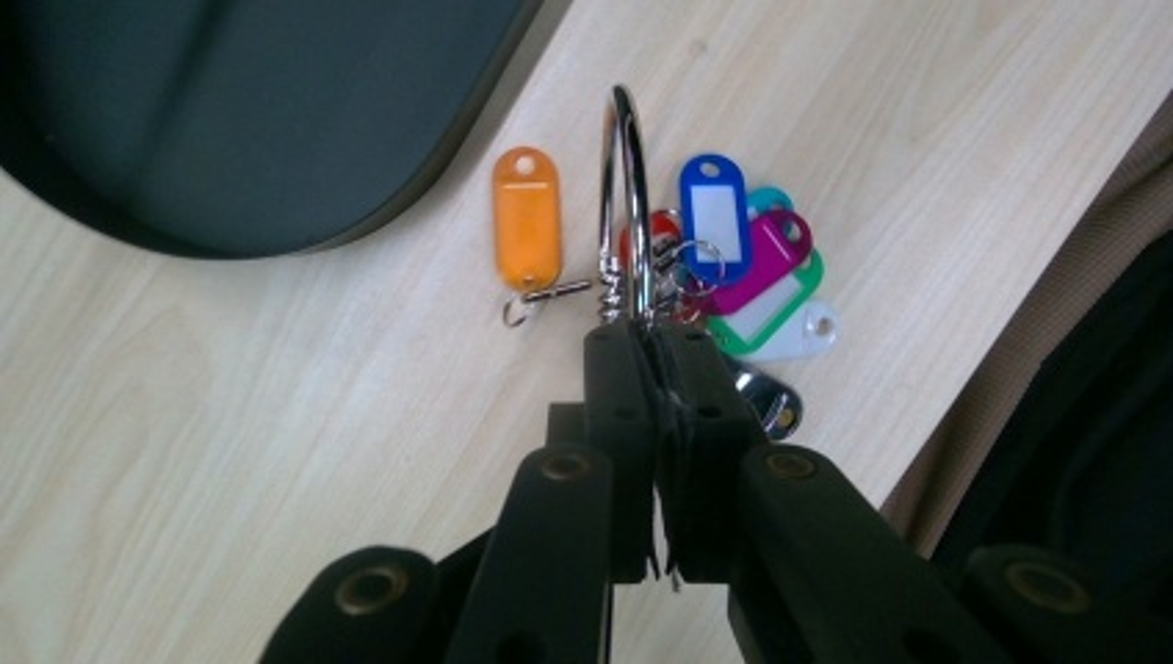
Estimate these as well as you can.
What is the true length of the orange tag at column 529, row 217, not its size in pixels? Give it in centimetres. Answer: 4.8 cm
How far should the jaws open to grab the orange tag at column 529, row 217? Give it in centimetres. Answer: 2.2 cm
